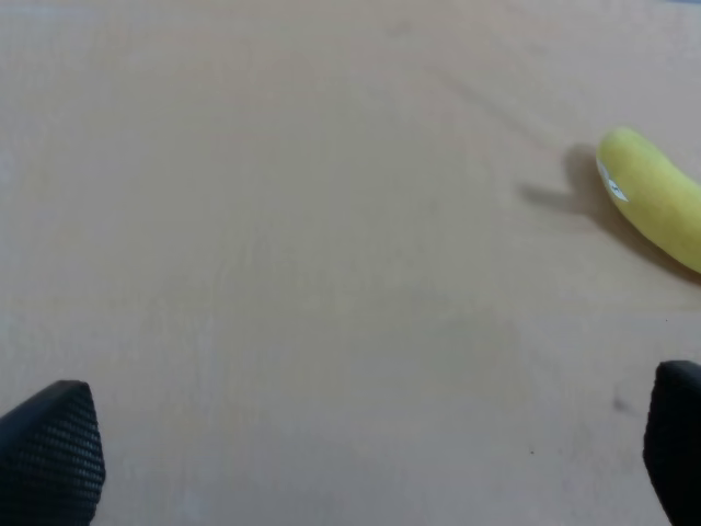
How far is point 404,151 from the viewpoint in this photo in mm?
495

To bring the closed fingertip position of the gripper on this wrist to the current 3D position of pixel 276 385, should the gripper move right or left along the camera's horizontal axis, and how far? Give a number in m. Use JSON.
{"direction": "left", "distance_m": 0.048}

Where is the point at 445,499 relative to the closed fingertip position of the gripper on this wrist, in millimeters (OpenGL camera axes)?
(45, -97, -238)

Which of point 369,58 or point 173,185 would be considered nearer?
point 173,185

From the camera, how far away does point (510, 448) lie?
37.7 centimetres

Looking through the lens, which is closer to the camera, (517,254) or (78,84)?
(517,254)

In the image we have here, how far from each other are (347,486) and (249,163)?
233 millimetres

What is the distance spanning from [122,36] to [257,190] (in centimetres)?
18.7

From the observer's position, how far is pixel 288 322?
1.332 ft

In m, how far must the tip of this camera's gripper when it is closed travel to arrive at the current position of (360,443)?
0.259

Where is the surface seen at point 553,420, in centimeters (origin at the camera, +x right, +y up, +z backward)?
(11.6, -9.0, -39.0)

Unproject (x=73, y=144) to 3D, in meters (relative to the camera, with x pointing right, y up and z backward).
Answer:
(-0.193, 0.083, -0.465)

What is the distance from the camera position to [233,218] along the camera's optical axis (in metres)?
0.444

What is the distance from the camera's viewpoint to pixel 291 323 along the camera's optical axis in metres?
0.406

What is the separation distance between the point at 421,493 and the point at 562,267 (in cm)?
18.4

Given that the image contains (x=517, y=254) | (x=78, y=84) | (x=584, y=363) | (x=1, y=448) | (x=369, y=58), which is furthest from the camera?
(x=369, y=58)

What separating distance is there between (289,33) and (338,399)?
0.322 m

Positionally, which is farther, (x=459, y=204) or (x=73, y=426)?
(x=459, y=204)

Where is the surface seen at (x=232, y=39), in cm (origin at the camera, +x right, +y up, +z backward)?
(-9.8, 18.1, -54.3)

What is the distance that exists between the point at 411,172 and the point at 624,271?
16.1 centimetres

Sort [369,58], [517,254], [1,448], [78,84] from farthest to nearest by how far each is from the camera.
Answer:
[369,58] → [78,84] → [517,254] → [1,448]

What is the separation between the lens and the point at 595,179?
50.0 cm

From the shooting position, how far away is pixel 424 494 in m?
0.358

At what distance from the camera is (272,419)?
1.219ft

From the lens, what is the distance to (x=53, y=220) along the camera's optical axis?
428mm

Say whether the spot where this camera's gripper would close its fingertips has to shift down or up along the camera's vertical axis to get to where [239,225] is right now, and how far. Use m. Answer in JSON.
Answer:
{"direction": "up", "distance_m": 0.054}

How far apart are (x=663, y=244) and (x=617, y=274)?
3.6cm
